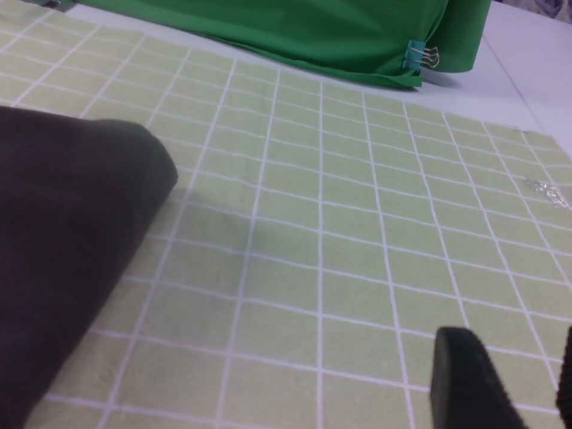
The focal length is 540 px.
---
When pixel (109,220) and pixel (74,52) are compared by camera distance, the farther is pixel (74,52).
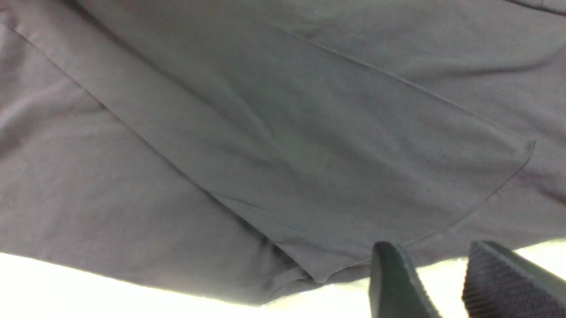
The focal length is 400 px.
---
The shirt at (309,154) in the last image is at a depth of 35.5 centimetres.
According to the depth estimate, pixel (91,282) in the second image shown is 32.6 centimetres from the camera.
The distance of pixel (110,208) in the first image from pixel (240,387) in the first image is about 10.8 centimetres.
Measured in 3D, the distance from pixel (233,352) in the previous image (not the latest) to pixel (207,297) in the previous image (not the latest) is 4.0 centimetres.
